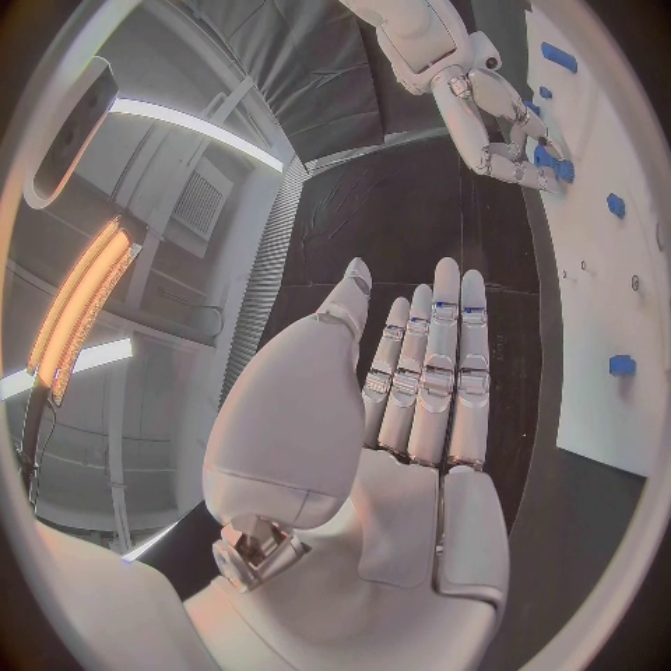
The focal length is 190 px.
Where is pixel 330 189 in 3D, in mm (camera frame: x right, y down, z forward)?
(-60, -791, 1126)

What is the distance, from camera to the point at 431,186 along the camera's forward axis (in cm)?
72.7

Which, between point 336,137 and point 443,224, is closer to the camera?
point 443,224

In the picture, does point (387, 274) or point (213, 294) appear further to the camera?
point (213, 294)

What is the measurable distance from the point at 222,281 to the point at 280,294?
0.999 meters

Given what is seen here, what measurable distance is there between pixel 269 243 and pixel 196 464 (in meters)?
1.700

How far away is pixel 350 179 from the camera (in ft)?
3.429

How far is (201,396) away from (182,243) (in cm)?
122.2

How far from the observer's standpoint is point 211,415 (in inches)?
53.75

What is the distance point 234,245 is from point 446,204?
6.304ft

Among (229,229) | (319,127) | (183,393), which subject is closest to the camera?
(319,127)

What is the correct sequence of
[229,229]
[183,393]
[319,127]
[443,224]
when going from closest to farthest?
[443,224] < [319,127] < [183,393] < [229,229]

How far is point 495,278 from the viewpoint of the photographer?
0.525 meters

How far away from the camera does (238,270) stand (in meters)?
1.624

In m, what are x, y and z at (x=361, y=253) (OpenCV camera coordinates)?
(0.104, -0.322, 0.876)

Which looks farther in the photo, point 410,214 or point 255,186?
point 255,186

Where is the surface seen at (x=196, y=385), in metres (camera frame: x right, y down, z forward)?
(-1.416, 0.377, 1.549)

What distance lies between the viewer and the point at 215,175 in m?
1.503

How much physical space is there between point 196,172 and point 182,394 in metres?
1.777

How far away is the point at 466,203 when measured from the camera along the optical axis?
620 mm

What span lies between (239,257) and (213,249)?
0.406m

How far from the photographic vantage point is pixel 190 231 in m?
1.474

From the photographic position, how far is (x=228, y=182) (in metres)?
1.653
